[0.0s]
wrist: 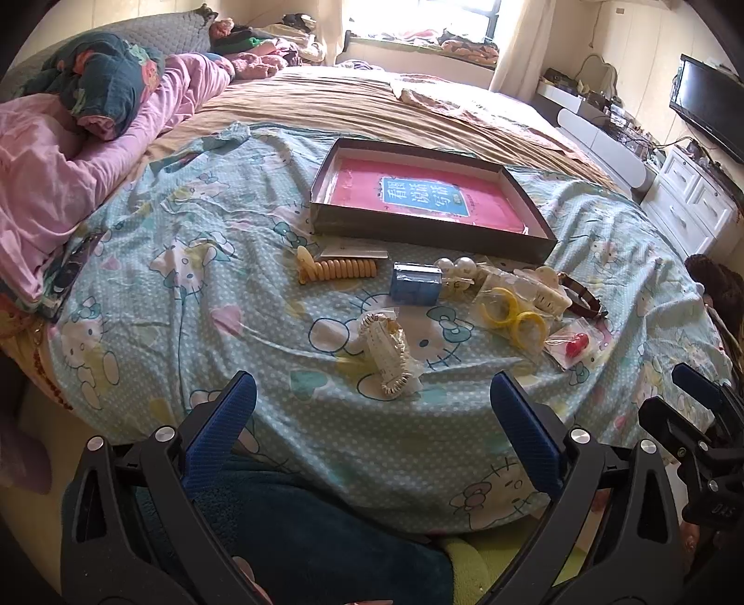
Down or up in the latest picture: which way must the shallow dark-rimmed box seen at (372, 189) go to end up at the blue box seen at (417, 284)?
down
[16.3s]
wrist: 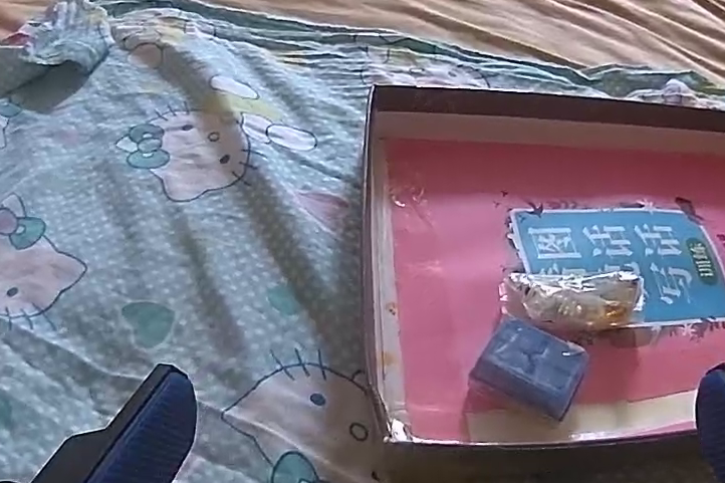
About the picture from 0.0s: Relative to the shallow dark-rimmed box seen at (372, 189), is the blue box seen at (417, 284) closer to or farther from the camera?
closer
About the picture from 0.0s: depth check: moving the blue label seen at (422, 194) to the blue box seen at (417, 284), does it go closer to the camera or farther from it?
closer
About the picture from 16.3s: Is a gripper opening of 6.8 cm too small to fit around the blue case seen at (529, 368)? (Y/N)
N
